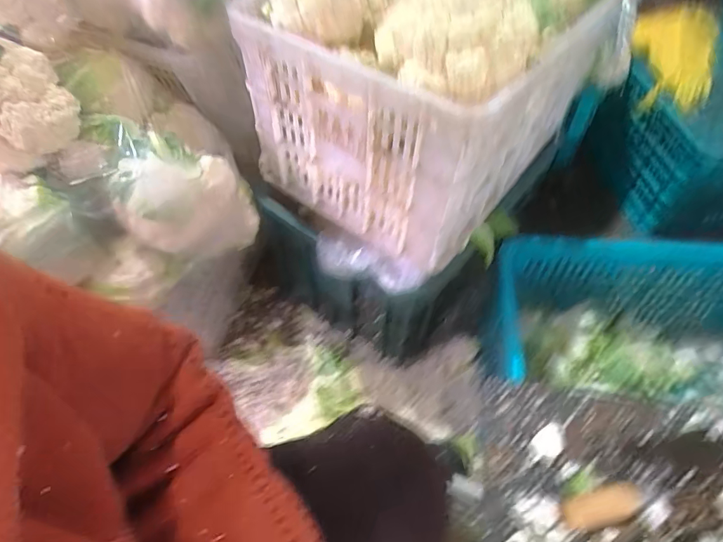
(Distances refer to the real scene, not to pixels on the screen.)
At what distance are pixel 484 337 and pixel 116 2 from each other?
2.591ft

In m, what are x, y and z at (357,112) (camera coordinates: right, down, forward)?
(-0.004, -0.182, 0.528)

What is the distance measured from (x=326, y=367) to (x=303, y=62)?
0.595 m

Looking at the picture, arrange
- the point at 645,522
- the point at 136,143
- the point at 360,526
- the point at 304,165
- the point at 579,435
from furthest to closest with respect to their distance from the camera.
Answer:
the point at 304,165 > the point at 136,143 > the point at 579,435 > the point at 645,522 > the point at 360,526

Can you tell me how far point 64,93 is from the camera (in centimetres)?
55.0

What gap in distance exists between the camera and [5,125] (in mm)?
493

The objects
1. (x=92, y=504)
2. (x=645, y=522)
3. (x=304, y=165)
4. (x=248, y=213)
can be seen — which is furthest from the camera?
(x=248, y=213)

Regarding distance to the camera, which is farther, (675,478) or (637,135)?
(637,135)

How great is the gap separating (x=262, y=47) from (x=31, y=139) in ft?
0.910

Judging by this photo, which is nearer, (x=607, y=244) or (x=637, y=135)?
(x=607, y=244)

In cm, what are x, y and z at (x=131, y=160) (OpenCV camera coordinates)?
(-27.8, -13.4, 55.8)

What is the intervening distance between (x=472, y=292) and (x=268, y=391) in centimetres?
47.6

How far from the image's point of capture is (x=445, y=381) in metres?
0.916

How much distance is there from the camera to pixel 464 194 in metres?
0.563

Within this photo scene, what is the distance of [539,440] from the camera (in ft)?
1.643

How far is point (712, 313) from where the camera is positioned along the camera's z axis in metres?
0.857

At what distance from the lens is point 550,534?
452mm

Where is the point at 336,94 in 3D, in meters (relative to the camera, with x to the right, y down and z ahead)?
(-0.028, -0.203, 0.529)

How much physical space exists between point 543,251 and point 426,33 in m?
0.460

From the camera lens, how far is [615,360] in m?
0.865

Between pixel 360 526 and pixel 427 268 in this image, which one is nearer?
pixel 360 526

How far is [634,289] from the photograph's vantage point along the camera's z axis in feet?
2.739

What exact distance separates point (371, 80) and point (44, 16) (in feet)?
1.349
